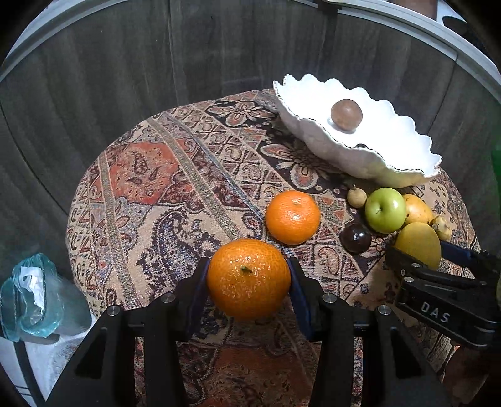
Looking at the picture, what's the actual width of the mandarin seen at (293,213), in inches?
Close to 1.7 inches.
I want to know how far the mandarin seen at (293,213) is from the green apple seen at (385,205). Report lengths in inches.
About 3.9 inches apart.
